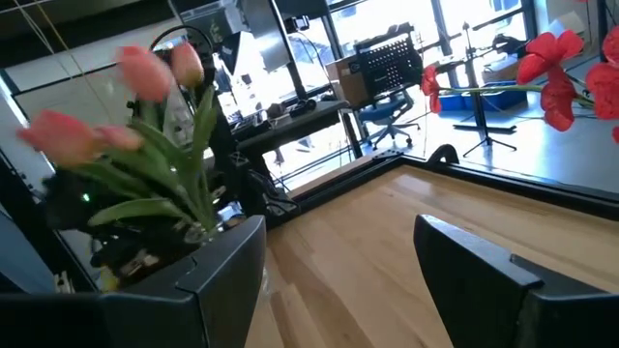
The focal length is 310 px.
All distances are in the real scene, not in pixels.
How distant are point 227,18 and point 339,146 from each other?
5.581 feet

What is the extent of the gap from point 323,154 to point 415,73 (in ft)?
4.42

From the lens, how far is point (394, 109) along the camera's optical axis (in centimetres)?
374.2

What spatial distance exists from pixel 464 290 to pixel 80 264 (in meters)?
0.72

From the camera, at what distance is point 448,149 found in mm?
675

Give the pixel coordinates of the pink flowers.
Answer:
(145, 72)

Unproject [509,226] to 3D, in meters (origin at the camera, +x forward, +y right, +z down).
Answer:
(0.426, 0.265, 0.073)

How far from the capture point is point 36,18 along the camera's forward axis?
2604mm

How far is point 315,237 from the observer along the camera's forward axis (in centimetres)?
58.7

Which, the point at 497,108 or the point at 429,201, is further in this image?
the point at 497,108

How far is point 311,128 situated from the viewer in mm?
1065

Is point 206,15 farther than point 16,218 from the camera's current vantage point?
Yes

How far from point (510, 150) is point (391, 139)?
1.41 metres

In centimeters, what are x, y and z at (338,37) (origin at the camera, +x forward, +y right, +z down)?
(371.4, 27.7, -161.7)

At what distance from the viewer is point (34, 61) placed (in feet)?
8.64

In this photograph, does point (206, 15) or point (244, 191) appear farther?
point (206, 15)

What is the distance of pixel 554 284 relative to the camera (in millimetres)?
60

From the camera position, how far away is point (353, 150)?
114.06 inches
